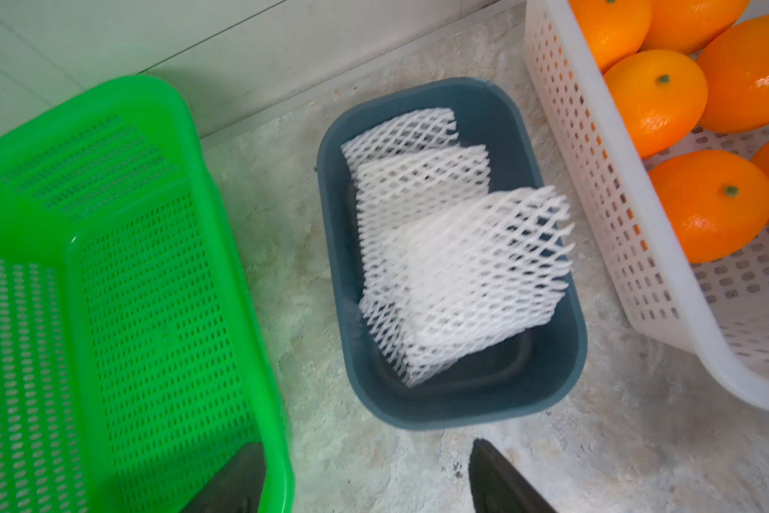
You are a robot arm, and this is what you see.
Q: Along the viewing direction, how far away is the dark blue tub near (461,414)?
(A) 44 centimetres (B) 20 centimetres
A: (B)
Q: aim check on the dark blue tub near (461,414), tolerance 4 centimetres
(A) No (B) Yes
A: (A)
